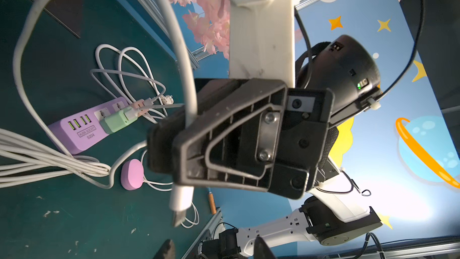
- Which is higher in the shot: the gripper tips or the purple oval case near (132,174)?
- In the shot, the purple oval case near (132,174) appears higher than the gripper tips.
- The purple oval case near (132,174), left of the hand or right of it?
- Pretty sure it's left.
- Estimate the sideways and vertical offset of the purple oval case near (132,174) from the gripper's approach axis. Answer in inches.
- It's 6.3 in to the left and 4.3 in down in the gripper's frame.
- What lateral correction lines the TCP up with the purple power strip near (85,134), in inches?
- About 7.6 in to the left.
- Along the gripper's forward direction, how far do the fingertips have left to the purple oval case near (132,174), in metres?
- It's 0.209 m.
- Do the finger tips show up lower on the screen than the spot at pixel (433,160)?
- Yes.
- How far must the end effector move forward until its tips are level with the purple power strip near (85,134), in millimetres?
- 172 mm or so.
